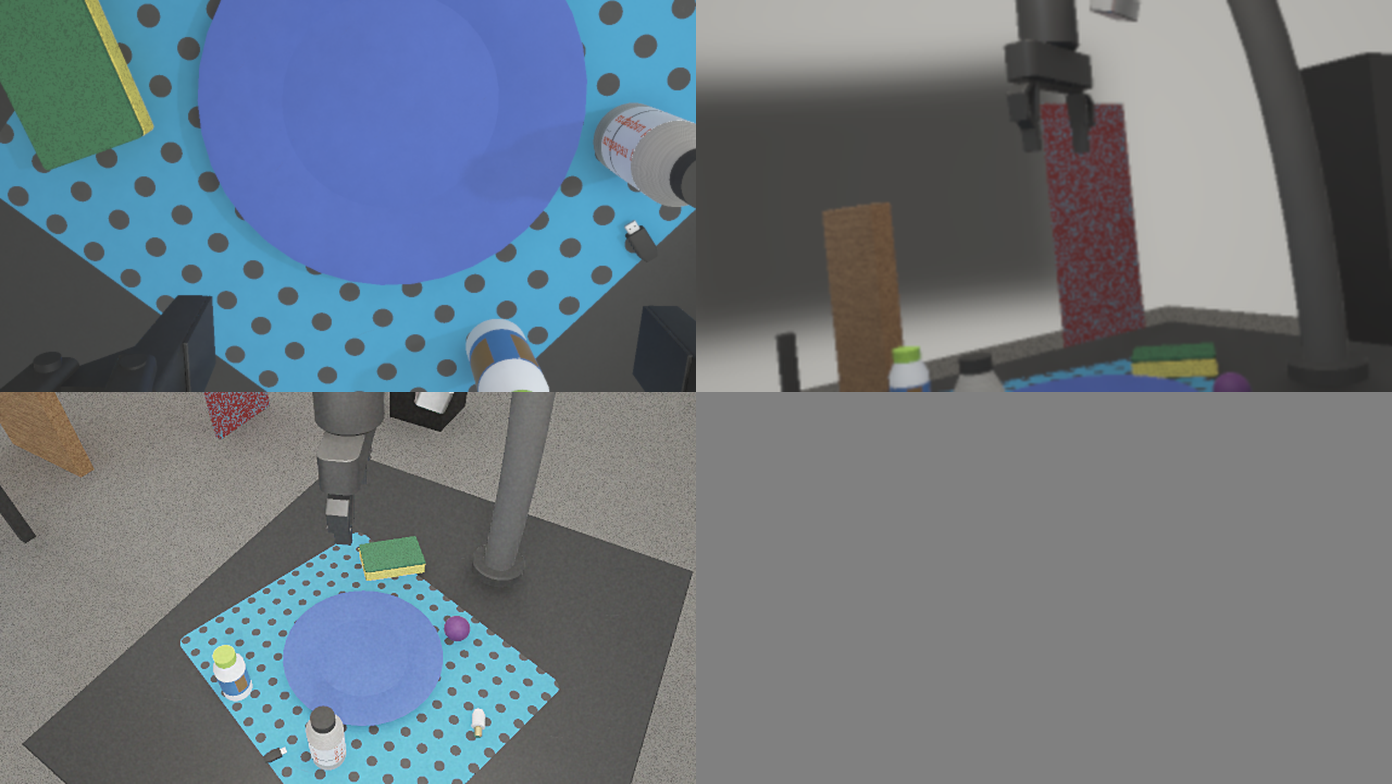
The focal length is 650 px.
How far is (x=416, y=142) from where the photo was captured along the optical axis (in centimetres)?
42.2

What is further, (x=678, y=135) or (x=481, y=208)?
(x=481, y=208)

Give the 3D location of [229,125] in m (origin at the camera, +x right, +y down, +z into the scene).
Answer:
(-0.076, -0.045, 0.412)

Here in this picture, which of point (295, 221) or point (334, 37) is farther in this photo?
point (295, 221)

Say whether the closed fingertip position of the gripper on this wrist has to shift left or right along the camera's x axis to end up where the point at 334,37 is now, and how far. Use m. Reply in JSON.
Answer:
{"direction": "left", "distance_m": 0.026}

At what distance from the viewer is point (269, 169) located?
0.423m

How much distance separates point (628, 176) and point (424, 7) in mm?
157

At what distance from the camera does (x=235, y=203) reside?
1.391 ft

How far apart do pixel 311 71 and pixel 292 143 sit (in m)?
0.049

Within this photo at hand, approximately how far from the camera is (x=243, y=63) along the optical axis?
0.402m

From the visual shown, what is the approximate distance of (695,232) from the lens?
1.446 feet

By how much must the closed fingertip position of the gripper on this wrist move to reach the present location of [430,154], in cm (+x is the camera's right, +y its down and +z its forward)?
(3.7, -5.9, 27.8)

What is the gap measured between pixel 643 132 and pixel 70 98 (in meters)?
0.338

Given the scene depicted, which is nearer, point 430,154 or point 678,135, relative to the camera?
point 678,135

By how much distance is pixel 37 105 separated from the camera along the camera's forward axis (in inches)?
15.61

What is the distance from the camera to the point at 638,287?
1.488 feet

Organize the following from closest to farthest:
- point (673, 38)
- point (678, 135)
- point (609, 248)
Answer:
1. point (678, 135)
2. point (673, 38)
3. point (609, 248)

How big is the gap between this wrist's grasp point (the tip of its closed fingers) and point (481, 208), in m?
0.291

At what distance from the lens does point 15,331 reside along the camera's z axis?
1.557ft

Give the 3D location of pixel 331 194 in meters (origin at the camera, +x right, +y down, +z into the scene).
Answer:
(-0.011, -0.001, 0.433)

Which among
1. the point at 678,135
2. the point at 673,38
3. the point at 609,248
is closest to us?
the point at 678,135

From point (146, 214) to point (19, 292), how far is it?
0.116 meters

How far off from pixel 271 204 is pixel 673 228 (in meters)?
0.273

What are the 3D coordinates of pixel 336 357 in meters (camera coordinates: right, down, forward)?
(-0.008, 0.119, 0.475)

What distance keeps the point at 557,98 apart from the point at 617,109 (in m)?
0.043

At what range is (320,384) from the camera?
18.95 inches
